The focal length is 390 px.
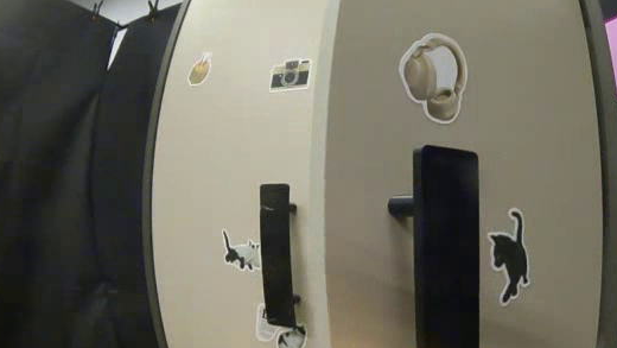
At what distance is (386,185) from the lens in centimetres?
16.6

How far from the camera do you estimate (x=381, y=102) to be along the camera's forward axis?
0.563 ft

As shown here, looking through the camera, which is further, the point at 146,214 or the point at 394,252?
the point at 146,214

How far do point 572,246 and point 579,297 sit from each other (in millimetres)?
47

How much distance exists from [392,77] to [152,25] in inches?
52.10

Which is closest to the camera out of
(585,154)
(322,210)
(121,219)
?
(322,210)

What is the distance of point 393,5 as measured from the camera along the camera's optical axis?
182mm

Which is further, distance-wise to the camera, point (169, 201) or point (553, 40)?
point (169, 201)

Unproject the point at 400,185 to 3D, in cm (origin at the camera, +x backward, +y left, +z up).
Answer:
(-16.9, -4.2, -0.6)

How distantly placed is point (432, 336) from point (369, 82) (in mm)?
129

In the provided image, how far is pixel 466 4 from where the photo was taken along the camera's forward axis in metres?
0.20

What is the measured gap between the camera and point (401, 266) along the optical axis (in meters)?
0.16

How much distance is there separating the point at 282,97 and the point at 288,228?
0.525 ft

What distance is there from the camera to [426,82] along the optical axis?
0.18m

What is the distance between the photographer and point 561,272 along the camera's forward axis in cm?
20.3

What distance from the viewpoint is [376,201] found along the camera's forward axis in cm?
16.4

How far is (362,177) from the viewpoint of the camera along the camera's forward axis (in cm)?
16.3

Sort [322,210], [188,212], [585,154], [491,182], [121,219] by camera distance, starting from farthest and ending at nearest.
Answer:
[121,219] > [188,212] > [585,154] > [491,182] > [322,210]

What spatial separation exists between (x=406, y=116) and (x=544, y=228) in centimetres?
12.4

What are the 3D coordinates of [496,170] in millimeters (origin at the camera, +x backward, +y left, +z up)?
(-192, -104, 3)

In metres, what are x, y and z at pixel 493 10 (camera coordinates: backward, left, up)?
(-0.210, -0.112, 0.128)

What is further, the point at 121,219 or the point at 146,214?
the point at 121,219

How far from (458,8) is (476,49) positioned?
0.105 ft
